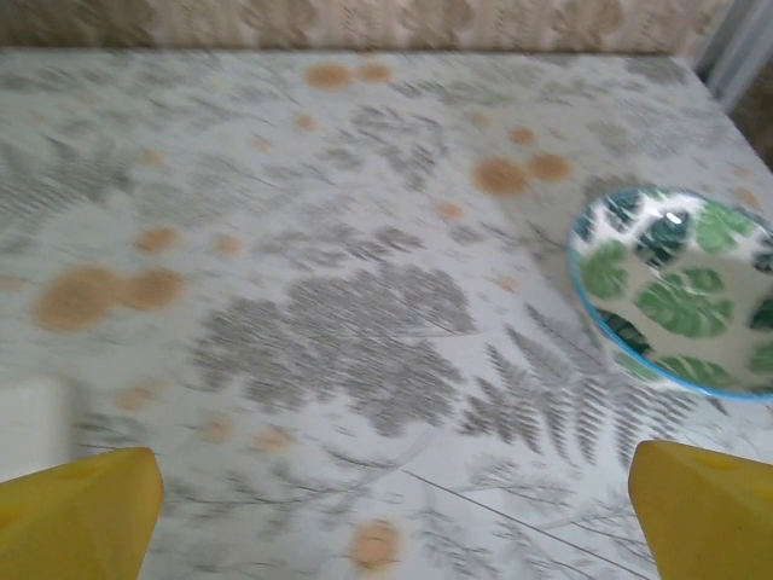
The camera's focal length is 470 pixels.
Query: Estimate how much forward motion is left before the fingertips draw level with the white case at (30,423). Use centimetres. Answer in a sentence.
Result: In the pointing direction, the distance still to close between the jaws and the white case at (30,423) is 9.4 cm.
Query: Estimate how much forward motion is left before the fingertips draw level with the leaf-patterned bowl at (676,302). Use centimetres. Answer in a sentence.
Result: In the pointing direction, the distance still to close between the jaws and the leaf-patterned bowl at (676,302) is 16.5 cm.
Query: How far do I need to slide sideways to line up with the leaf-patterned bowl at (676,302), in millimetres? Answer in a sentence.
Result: To line the gripper up with the leaf-patterned bowl at (676,302), it needs to move 162 mm right.
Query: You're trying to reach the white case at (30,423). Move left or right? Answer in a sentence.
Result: To center on the white case at (30,423), the arm must translate left.
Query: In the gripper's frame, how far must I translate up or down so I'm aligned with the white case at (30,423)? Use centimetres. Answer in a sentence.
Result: The gripper's vertical error to the white case at (30,423), expressed in its own frame, is 6.9 cm down.
